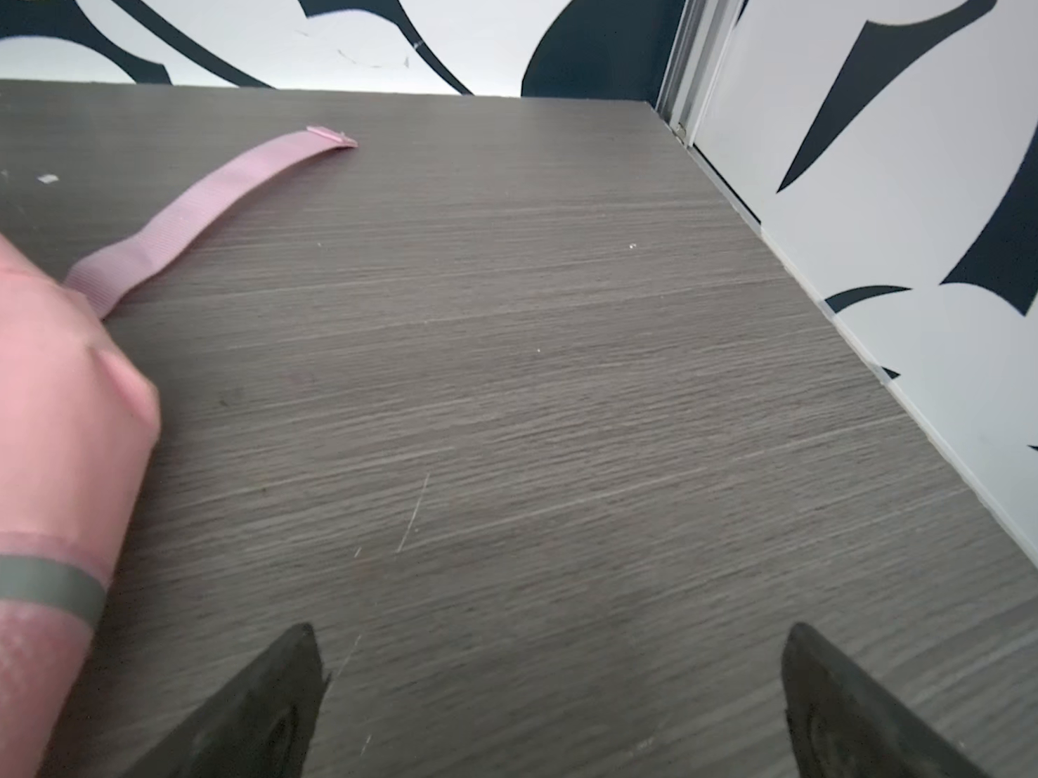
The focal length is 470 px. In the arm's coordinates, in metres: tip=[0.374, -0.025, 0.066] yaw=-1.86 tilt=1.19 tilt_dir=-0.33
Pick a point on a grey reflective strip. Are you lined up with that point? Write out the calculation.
Grey reflective strip: pixel (15, 587)
Where the gripper would land if lowered vertically: (529, 699)
Offset right in the picture ≈ -0.119 m
Offset up in the picture ≈ 0.013 m
Picture right, in the arm's axes = (cos(yaw), sin(yaw)) = (cos(-1.86), sin(-1.86)) = (-0.285, -0.958)
Picture up, in the arm's axes = (-sin(yaw), cos(yaw)) = (0.958, -0.285)
Move = offset right · picture right + offset up · picture up = -0.119 · (-0.285, -0.958) + 0.013 · (0.958, -0.285) = (0.046, 0.110) m
New position = tip + move = (0.374, -0.025) + (0.046, 0.110) = (0.420, 0.085) m
Distance to move = √(0.046² + 0.110²) = 0.119 m
Lined up (within 0.02 m)? 0.119 ≥ 0.02, so no
